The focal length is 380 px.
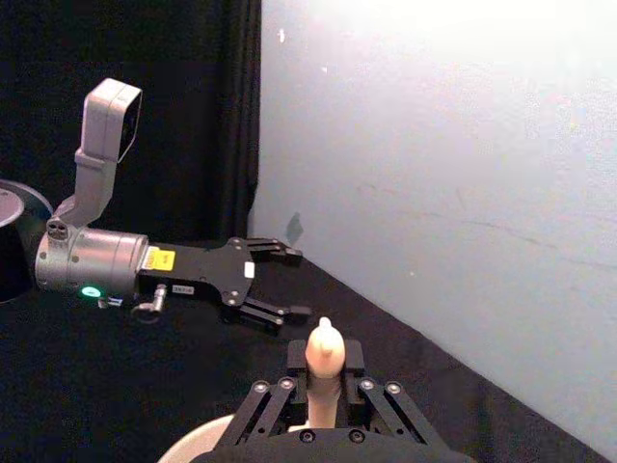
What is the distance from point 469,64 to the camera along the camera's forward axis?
1.497ft

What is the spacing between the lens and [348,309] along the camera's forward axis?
0.59m

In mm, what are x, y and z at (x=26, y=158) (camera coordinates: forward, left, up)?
(783, 583, 152)

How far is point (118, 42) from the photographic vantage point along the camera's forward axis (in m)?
0.81

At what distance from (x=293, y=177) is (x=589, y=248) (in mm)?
569

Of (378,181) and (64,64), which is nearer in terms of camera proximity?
(378,181)

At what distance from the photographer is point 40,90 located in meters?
0.76

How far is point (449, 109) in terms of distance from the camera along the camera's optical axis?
48.4 cm

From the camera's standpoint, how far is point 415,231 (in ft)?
1.78

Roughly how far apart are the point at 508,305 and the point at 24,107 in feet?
3.04

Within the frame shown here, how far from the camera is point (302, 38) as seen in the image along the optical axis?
0.76 metres

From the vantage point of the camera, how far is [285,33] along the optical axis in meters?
0.82

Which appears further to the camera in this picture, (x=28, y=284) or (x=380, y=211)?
(x=380, y=211)

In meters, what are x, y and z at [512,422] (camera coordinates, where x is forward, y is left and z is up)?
(0.379, -0.208, -0.193)

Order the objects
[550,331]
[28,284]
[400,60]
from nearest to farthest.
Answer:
[28,284] < [550,331] < [400,60]

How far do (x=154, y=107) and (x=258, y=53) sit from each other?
0.28 m

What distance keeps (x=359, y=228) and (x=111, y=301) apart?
416mm

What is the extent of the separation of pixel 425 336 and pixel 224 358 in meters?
0.28

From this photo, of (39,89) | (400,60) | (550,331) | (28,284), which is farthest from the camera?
(39,89)

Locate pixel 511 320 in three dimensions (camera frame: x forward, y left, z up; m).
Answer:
(0.430, -0.234, -0.102)

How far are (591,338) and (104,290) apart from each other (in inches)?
17.69

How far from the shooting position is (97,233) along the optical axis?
31.6cm

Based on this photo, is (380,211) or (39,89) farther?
(39,89)
